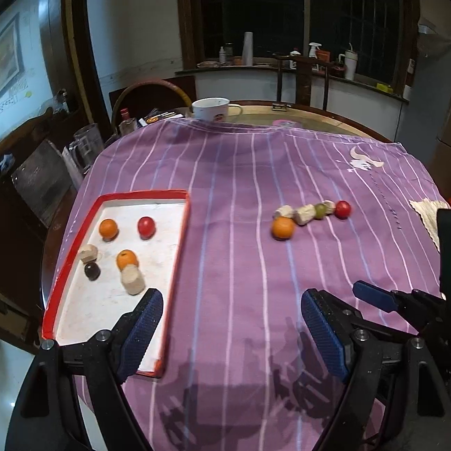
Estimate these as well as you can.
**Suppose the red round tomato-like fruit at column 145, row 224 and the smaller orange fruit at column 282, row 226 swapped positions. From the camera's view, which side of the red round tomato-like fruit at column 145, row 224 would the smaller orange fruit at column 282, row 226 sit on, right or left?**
left

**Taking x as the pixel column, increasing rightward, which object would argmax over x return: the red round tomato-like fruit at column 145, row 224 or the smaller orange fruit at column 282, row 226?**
the smaller orange fruit

